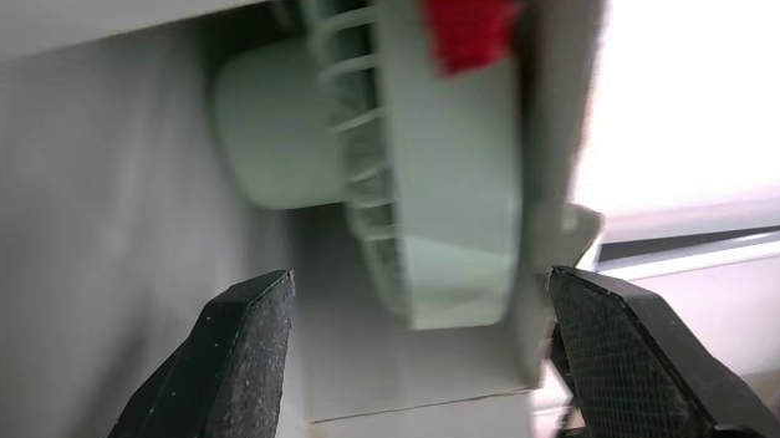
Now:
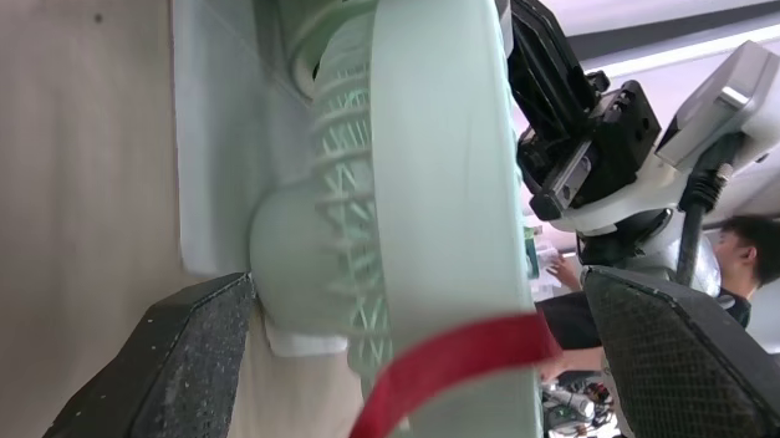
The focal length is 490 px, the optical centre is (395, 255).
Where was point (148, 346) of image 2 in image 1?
on the gripper
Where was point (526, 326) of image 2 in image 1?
moved
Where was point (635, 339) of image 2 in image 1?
on the gripper
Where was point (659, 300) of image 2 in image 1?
on the gripper
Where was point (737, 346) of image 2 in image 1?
on the gripper
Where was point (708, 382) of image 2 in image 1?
on the gripper
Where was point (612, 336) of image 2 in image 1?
on the gripper
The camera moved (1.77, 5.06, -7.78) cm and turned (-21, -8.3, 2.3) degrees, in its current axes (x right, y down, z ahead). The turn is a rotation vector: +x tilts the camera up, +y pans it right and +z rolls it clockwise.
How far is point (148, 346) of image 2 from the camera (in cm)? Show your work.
In image 1: it moves with the camera, so can't triangulate
Depth by eye: about 6.7 cm
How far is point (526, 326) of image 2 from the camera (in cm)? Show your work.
In image 1: it moved, so can't triangulate
Depth by eye: about 8.2 cm
